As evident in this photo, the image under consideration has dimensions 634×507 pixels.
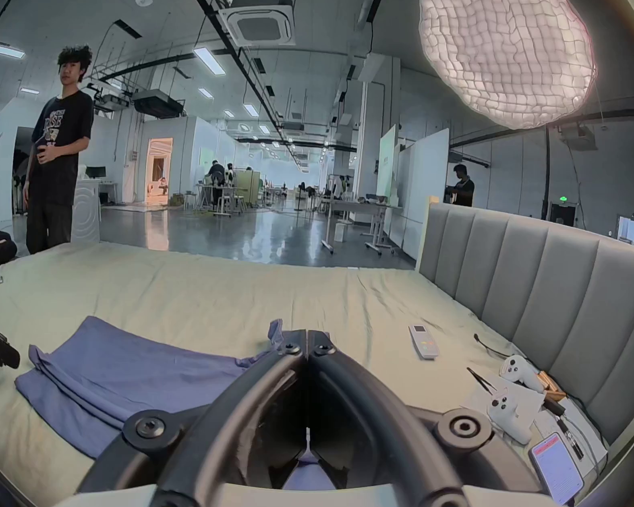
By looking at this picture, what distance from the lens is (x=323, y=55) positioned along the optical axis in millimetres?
4778

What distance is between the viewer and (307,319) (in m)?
0.605

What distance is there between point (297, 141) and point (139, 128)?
18.035 ft

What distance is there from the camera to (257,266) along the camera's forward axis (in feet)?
3.168

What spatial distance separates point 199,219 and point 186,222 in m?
0.358

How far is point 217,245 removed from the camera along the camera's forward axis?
3.001 meters

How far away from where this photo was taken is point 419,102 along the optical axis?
5.621 metres

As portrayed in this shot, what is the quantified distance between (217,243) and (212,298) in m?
2.749

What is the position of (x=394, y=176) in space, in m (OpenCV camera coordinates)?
(1.348, -1.312, 3.648)

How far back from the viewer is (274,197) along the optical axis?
6626mm

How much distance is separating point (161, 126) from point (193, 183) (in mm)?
2388

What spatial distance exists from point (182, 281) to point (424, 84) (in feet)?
25.612

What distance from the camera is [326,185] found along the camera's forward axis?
6.750 m

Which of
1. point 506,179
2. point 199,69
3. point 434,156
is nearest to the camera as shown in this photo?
point 434,156

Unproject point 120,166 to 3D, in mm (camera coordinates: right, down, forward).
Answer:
(-6177, -2616, 5018)

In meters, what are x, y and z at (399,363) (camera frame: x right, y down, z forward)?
(0.182, 0.245, 0.450)

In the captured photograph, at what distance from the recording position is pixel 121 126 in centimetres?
466.7

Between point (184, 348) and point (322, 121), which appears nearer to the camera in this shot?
point (184, 348)

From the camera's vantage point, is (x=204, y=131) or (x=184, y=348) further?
(x=204, y=131)

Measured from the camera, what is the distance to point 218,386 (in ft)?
1.114

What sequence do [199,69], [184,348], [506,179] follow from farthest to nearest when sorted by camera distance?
[506,179]
[199,69]
[184,348]

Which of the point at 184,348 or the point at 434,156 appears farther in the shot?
the point at 434,156

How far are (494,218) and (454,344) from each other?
16.12 inches
